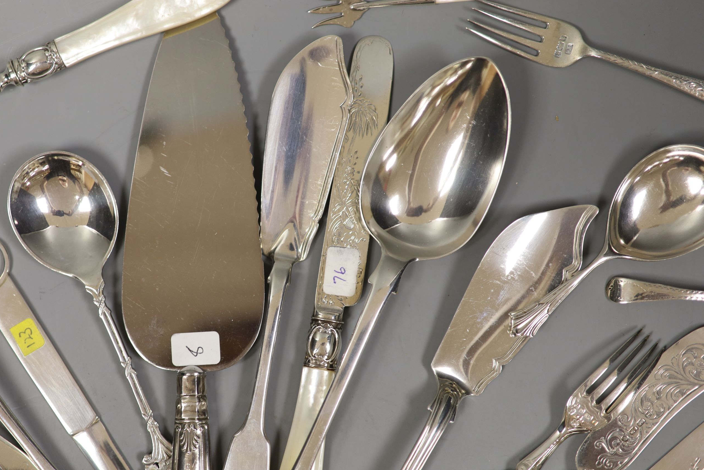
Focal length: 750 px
the spoon bowl located at (438,175) length	0.078 m
the spoon bowl located at (438,175) grip opening	0.045 m
sensor-to-spoon bowl located at (438,175) distance	0.266 m
